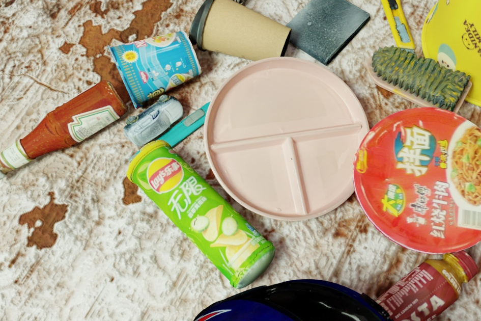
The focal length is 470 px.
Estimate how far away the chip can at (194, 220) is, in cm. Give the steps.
Edge pixels: (139, 151), (261, 273)
Physical span across the view ~ 22.4 cm
Apparent span = sqrt((261 - 139)**2 + (273 - 151)**2) = 173 px
Depth = focal length * physical span / apparent span = 470 * 22.4 / 173 = 60.9 cm
